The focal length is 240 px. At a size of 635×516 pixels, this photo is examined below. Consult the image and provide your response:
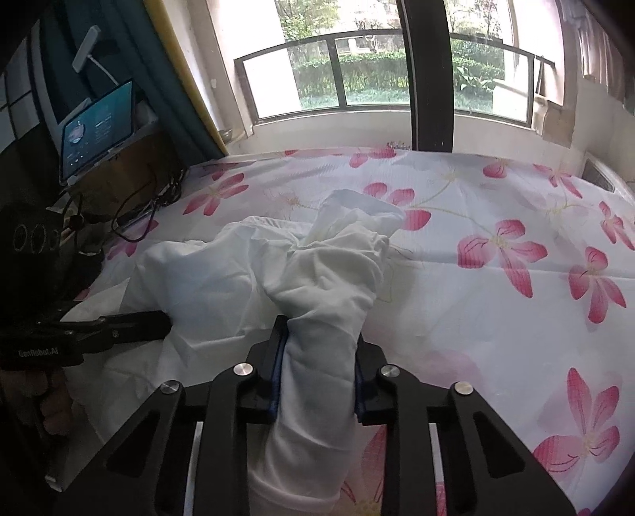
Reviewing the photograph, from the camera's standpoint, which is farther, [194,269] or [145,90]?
[145,90]

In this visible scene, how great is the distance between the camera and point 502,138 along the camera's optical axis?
118.2cm

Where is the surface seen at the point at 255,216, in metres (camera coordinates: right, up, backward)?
(-0.068, 0.054, -0.271)

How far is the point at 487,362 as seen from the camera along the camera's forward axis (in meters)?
0.11

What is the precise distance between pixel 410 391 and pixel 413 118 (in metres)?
0.44

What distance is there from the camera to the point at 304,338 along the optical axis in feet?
0.32

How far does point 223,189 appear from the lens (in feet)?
1.14

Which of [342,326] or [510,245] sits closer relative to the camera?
[342,326]

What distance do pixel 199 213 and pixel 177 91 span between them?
0.785 ft

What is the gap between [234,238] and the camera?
15.0cm

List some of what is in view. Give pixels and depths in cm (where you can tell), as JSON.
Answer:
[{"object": "flower-print bedsheet", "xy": [495, 278], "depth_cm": 15.3}, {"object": "flower-print bed sheet", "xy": [495, 302], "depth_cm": 14.0}, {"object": "white garment", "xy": [222, 278], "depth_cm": 13.9}, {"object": "barred window", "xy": [392, 76]}]

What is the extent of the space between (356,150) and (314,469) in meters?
0.40

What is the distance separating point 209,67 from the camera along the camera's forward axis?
126.3 centimetres

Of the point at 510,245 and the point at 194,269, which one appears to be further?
the point at 510,245

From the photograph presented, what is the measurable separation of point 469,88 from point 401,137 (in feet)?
2.24

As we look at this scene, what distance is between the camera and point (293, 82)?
1.48 meters

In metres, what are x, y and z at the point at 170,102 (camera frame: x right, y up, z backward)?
(-0.259, 0.288, -0.309)

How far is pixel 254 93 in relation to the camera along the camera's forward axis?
1581 mm
